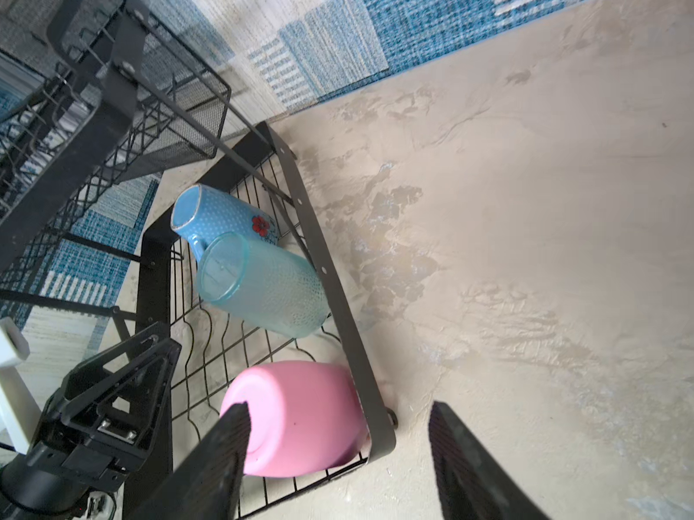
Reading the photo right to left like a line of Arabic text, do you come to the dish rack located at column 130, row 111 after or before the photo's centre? after
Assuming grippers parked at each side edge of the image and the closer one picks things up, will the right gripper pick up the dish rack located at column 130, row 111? no
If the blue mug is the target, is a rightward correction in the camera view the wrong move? yes
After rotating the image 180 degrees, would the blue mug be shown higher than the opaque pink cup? no
